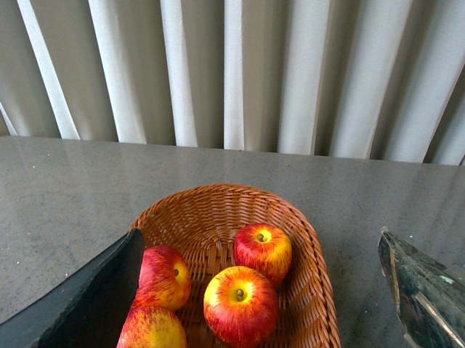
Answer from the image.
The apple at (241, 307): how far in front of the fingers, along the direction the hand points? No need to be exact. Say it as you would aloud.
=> Nine centimetres
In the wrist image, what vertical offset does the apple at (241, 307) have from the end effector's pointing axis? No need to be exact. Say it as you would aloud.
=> Down sixteen centimetres
